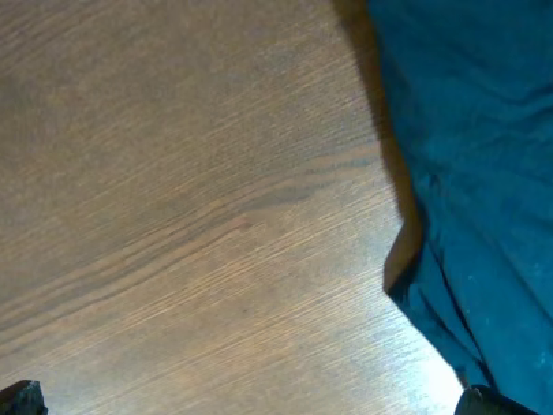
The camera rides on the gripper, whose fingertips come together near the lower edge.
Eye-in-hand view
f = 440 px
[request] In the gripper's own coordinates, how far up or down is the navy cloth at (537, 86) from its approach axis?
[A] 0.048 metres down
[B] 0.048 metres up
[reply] B
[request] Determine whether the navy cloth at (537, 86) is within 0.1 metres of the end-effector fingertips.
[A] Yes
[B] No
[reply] B
